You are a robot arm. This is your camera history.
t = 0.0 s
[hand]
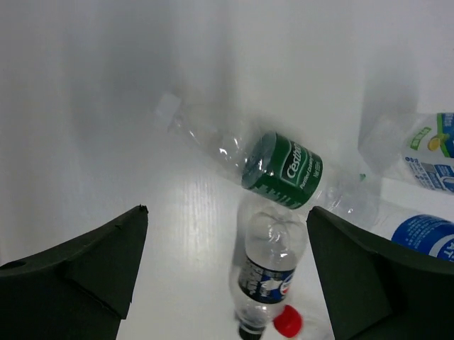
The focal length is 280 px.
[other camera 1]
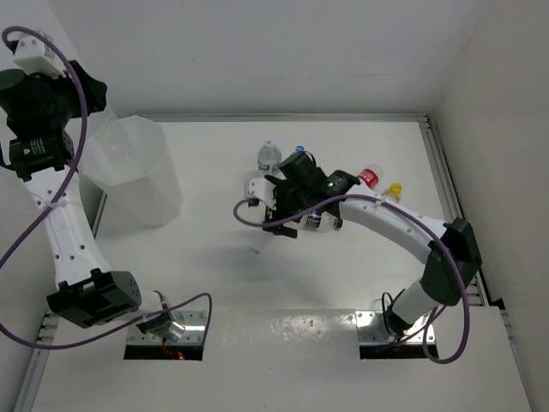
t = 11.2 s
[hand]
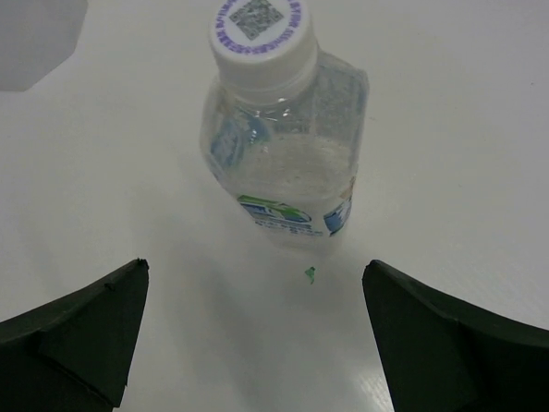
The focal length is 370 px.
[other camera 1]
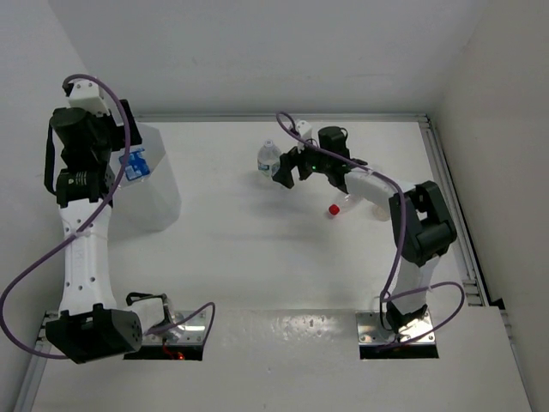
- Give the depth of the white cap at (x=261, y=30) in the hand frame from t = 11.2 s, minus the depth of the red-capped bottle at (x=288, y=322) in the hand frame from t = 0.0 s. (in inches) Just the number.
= -8.4
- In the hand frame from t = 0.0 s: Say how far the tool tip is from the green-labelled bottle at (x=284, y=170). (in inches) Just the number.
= 4.6
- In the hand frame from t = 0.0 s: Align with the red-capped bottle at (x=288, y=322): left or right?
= right
